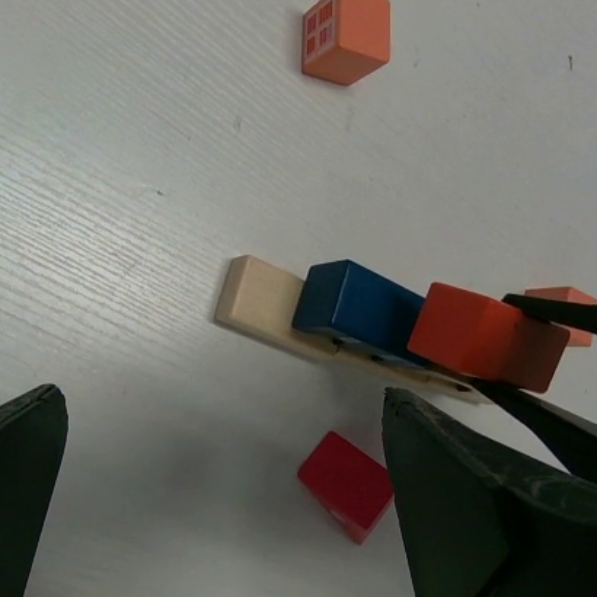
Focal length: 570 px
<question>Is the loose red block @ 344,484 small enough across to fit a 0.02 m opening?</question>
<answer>nope</answer>
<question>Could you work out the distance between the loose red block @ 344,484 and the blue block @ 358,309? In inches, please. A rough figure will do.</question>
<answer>roughly 3 in</answer>
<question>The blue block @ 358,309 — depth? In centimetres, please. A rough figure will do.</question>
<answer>roughly 24 cm</answer>
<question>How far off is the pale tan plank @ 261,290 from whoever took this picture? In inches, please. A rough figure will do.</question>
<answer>roughly 10 in</answer>
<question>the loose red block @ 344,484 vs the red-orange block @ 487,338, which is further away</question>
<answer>the loose red block</answer>
